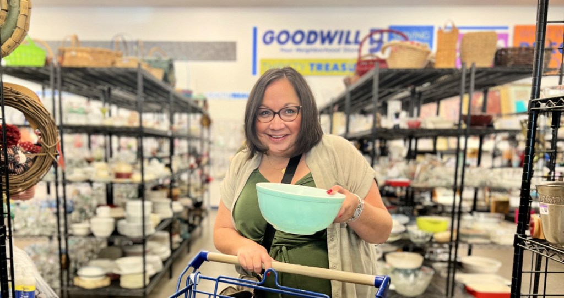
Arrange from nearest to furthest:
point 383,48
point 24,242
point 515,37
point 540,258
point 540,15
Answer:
point 540,15 → point 540,258 → point 383,48 → point 24,242 → point 515,37

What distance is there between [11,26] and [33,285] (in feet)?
2.72

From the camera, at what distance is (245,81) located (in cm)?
649

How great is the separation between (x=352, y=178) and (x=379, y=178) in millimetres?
1953

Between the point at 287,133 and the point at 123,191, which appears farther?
the point at 123,191

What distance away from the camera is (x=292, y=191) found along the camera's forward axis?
961 millimetres

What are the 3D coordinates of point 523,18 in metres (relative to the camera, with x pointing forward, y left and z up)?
(6.08, -4.78, 2.59)

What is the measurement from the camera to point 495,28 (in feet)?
20.1

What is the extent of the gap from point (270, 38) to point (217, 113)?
1913 millimetres

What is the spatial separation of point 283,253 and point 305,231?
275 millimetres

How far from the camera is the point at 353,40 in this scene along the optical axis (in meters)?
6.28

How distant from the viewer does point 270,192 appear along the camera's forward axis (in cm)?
82

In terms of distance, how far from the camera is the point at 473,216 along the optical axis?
10.6ft

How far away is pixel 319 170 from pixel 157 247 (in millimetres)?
2843

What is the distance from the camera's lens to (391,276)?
108 inches

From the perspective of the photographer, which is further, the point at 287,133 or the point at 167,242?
the point at 167,242

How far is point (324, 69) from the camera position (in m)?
6.41

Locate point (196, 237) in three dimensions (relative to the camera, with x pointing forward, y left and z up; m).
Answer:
(5.05, 1.40, -1.46)

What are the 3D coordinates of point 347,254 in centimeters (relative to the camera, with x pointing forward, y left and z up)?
(107, -23, -37)

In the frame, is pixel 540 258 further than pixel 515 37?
No

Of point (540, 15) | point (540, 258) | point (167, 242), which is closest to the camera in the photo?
point (540, 15)

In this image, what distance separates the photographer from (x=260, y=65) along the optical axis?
644 cm

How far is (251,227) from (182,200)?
3330 mm
